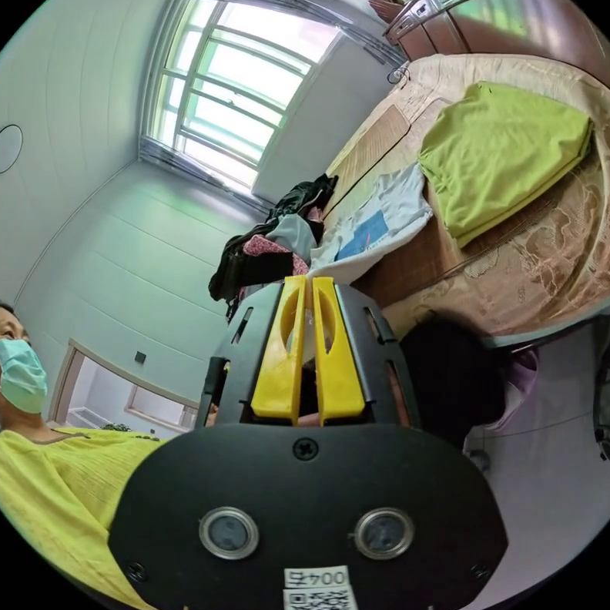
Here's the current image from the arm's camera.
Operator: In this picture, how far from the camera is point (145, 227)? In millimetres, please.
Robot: Roughly 2252 millimetres.
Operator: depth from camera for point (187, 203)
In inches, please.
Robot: 103.7 inches from the camera.
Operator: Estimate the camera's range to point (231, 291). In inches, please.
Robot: I'd estimate 51.2 inches.
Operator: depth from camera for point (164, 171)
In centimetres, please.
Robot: 255.9 centimetres from the camera.
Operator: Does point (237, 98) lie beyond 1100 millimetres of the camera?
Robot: Yes
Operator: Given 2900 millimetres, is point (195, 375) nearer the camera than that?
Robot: Yes
